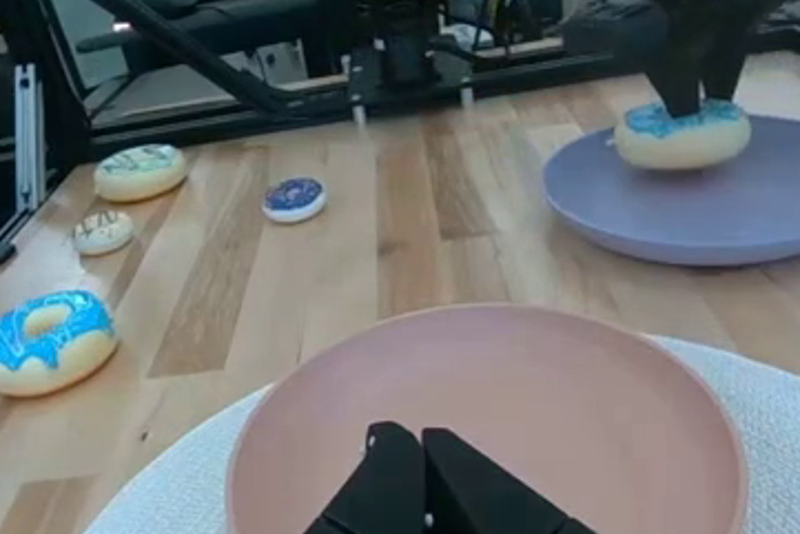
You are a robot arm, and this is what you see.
How much farther forward along the tool axis is the plate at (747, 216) than the fingertips? 0.333 meters
Sideways, where's the plate compared to the fingertips? 0.233 meters to the right
